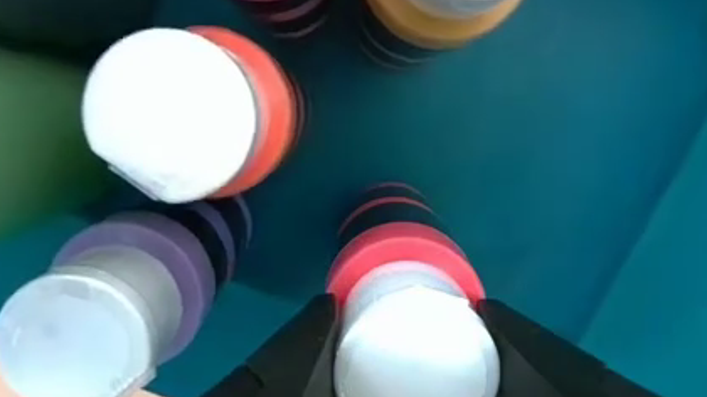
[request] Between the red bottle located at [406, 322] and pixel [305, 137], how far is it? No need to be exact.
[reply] Just about 112 mm.
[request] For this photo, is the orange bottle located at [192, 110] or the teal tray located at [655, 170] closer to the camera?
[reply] Going with the orange bottle.
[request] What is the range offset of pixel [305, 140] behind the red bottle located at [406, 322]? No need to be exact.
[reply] Estimated 102 mm.
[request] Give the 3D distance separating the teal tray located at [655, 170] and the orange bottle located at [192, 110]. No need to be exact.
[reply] approx 173 mm
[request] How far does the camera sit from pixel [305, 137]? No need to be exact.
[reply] That's 187 mm.
